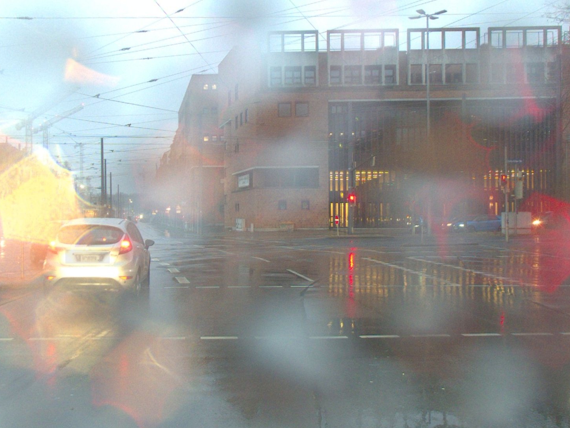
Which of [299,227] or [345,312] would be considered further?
[299,227]

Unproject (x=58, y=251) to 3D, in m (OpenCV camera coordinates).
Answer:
(-3.77, 0.59, 10.43)

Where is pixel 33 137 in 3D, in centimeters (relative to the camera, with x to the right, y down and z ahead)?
(-435, -126, 1078)

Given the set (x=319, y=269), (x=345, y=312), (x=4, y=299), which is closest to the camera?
(x=345, y=312)

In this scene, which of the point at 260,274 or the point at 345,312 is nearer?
the point at 345,312

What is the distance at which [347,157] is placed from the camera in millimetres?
66525

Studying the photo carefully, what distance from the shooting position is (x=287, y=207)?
66759 mm

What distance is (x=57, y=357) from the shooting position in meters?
10.3

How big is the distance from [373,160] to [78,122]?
142 feet

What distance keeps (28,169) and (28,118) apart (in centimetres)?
84

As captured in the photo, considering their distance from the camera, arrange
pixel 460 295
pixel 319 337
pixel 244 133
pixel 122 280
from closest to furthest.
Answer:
pixel 319 337
pixel 122 280
pixel 460 295
pixel 244 133

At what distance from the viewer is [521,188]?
43007 millimetres

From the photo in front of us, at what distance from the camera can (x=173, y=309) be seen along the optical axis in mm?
10721

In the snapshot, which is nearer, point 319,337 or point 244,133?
point 319,337

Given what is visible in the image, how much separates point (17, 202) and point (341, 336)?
19.7 ft

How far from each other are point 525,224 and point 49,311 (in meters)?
39.5

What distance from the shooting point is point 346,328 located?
8807 mm

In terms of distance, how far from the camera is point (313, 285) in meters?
14.0

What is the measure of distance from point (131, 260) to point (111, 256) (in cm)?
35

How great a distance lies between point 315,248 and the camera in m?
30.1

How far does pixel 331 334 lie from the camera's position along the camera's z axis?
8.23m

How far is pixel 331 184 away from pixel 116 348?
56.9 meters

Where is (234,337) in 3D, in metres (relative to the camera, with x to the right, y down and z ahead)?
(-0.64, 1.47, 7.89)
